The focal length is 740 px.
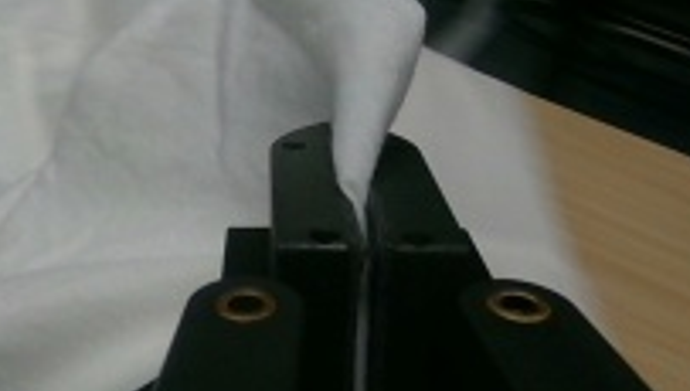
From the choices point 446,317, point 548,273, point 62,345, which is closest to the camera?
point 446,317

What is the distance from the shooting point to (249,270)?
8.4 cm

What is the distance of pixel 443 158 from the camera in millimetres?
464

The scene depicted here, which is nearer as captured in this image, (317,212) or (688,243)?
(317,212)

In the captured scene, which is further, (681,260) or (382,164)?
(681,260)

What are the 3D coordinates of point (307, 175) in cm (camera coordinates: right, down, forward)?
(-0.5, -0.3, 9.6)

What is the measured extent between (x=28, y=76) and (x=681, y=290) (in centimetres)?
37.2

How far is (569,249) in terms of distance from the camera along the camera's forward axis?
0.418 m

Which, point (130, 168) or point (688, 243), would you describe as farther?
point (688, 243)

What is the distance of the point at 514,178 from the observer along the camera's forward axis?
461mm

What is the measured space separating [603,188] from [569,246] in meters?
0.073

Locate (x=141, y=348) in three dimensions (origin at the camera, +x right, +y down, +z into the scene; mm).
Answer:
(-75, 56, 267)

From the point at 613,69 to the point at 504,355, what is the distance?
6.844 feet

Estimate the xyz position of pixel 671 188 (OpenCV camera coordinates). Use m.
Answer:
(0.204, -0.005, 0.491)

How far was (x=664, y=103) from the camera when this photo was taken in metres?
1.906

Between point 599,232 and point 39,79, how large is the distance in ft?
1.077

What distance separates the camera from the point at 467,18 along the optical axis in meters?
2.023

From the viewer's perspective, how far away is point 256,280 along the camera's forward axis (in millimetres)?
76

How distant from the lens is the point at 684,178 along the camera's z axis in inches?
19.85

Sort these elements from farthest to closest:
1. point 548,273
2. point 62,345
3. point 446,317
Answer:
point 548,273, point 62,345, point 446,317

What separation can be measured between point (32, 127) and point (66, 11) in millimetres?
111

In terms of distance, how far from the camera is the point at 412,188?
0.095 metres

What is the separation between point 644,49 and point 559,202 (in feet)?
6.208
